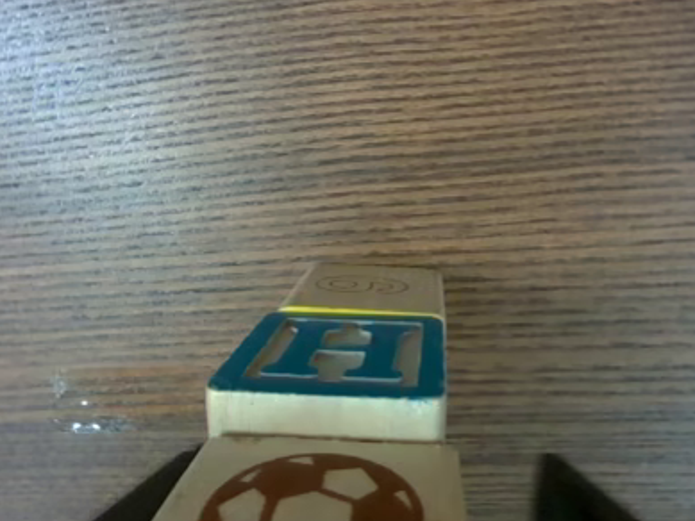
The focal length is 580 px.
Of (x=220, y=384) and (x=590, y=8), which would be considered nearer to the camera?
(x=220, y=384)

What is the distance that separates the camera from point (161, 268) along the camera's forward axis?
13.6 cm

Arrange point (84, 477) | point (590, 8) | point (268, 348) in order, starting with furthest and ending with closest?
point (84, 477) > point (590, 8) > point (268, 348)

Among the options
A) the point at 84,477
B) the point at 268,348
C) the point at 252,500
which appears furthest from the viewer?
the point at 84,477

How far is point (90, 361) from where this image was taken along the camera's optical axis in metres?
0.144

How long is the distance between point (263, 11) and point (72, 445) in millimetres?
117

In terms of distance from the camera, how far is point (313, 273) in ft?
0.404

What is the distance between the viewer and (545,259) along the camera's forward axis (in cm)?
12.3

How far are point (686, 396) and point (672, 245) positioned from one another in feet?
0.115

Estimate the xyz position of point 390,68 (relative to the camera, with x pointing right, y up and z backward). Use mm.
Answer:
(9, 39, -118)

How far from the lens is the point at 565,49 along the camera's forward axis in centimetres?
11.3

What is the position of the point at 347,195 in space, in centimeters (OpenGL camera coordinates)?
(0.0, 1.4, -12.6)

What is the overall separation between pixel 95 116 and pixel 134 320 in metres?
0.047

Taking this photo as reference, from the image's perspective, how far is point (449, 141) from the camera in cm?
12.0

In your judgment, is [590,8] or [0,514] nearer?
[590,8]

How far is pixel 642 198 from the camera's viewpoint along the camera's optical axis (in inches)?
4.61

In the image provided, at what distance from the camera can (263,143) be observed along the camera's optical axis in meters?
0.126

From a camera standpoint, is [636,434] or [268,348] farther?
[636,434]

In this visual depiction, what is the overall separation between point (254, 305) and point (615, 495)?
9.6cm

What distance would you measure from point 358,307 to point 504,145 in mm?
48

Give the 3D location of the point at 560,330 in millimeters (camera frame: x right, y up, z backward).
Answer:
(47, -16, -126)

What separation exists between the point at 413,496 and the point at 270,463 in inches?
0.66

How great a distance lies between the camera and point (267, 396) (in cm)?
7.1
